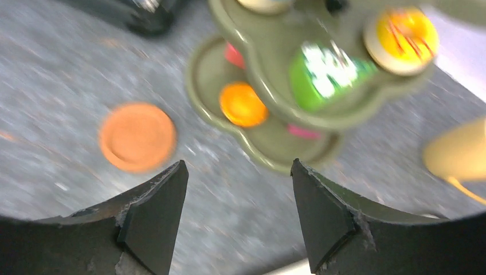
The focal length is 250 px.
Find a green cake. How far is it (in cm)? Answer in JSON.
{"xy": [326, 71], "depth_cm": 19.5}
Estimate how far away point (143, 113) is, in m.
0.318
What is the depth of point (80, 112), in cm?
30.8
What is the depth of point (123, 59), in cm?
34.0
